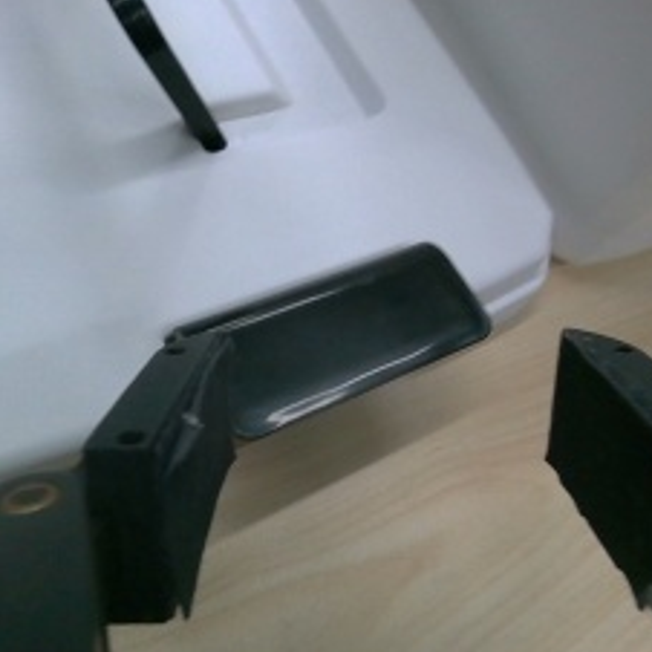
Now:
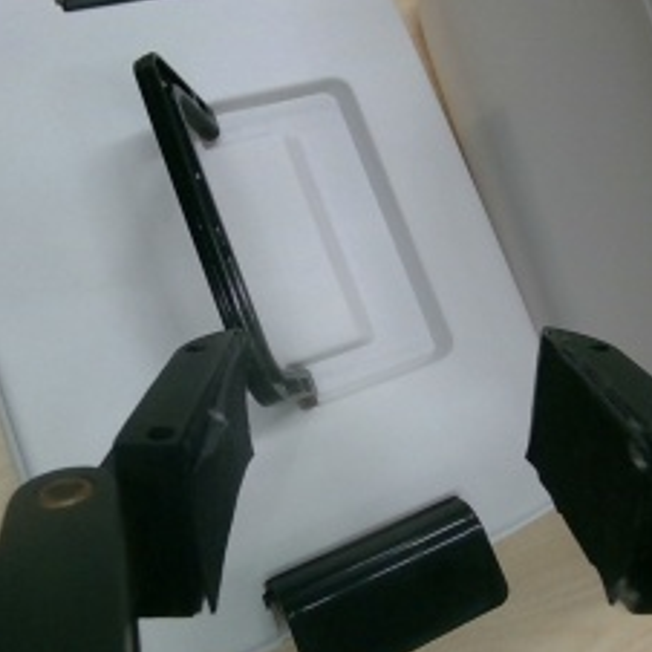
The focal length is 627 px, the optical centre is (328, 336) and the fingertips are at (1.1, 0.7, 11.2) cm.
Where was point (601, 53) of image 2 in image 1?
out of view
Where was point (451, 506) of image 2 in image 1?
[410, 243]
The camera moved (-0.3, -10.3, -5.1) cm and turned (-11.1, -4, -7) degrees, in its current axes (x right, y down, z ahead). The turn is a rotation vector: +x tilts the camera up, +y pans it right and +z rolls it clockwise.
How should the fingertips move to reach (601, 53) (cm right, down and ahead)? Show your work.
Same point in image 1: out of view, so can't triangulate
Estimated depth ≈ 16.8 cm
Right of the camera = (x - centre x) · depth / focal length = (601 - 328) · 16.8 / 627 = 7.3 cm
Down from the camera = (y - centre y) · depth / focal length = (53 - 336) · 16.8 / 627 = -7.6 cm
Offset = (right, down, depth) - fingertips = (7.3, -7.6, 16.8) - (1.1, 0.7, 11.2) = (6.2, -8.3, 5.6) cm
Between the fingers? no
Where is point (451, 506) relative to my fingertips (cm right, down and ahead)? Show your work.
Same point in image 1: (410, 243)
Lens distortion: small
Corrected for the turn = (410, 243) rotated by (11.1, 4, 7) degrees = (479, 126)
Shift in y = 126 - 506 = -380 px
Pixels from centre = 126 - 336 = -210 px
Depth = (focal length · move down - pixels from centre · move ahead) / shift = (627 · (-10.3) - (-210) · (-5.1)) / (-380) = (-6458.1 - 1071) / (-380) = -7529.1 / (-380) = 19.8 cm
Right of the camera = (x - centre x) · depth / focal length = (451 - 328) · 19.8 / 627 = 3.9 cm
Down from the camera = (y - centre y) · depth / focal length = (506 - 336) · 19.8 / 627 = 5.4 cm
Offset = (right, down, depth) - fingertips = (3.9, 5.4, 19.8) - (1.1, 0.7, 11.2) = (2.8, 4.7, 8.6) cm
Between the fingers? no
